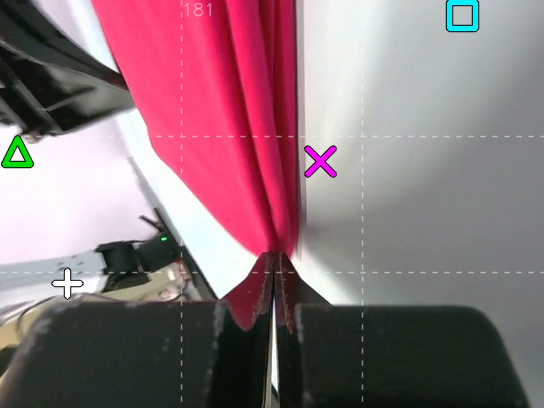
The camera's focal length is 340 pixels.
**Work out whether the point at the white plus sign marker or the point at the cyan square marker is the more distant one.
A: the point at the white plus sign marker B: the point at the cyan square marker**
A

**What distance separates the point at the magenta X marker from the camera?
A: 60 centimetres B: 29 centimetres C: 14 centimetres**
C

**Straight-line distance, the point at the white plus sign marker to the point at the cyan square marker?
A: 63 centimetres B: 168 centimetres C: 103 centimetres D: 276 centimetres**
A

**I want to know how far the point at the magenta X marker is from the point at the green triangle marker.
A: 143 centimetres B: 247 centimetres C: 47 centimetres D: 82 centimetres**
D

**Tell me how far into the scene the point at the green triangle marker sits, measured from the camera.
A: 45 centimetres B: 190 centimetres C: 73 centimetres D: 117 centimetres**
C

